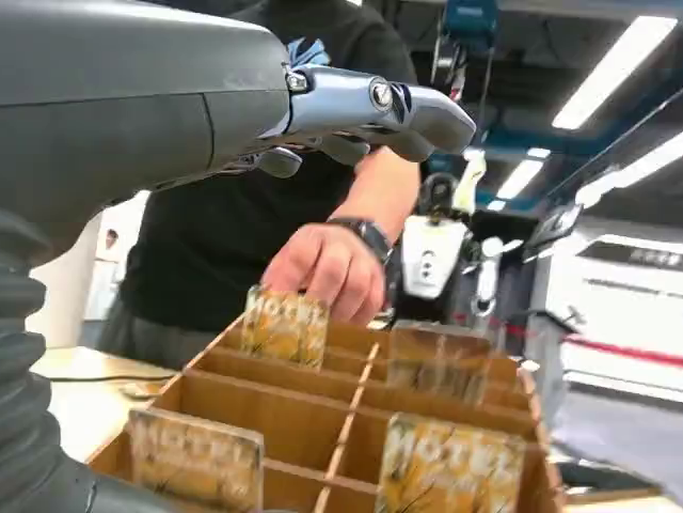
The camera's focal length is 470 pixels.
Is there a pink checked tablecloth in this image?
No.
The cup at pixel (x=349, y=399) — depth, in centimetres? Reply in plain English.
This photo doesn't show any cup.
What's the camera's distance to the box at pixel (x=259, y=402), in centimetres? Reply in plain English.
Relative to the camera, the box at pixel (x=259, y=402) sits at a depth of 23.3 cm.
